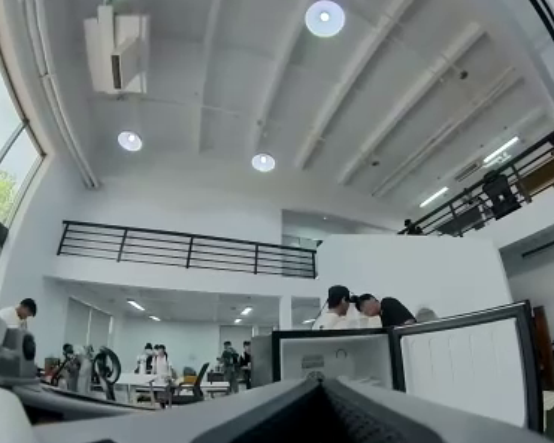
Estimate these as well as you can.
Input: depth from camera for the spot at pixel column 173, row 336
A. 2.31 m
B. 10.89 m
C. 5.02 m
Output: C.
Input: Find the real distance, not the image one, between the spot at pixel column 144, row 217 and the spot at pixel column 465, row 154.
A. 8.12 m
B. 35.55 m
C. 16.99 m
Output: A.
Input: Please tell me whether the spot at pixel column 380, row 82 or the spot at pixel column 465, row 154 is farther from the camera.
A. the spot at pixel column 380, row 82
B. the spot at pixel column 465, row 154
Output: B.
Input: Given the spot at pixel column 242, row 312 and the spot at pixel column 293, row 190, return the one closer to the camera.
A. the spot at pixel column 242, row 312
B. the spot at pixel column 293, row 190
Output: A.
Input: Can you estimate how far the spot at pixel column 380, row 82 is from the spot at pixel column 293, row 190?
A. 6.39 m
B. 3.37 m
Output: B.
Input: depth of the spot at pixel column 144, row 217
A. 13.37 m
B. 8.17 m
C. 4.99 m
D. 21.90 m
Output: C.
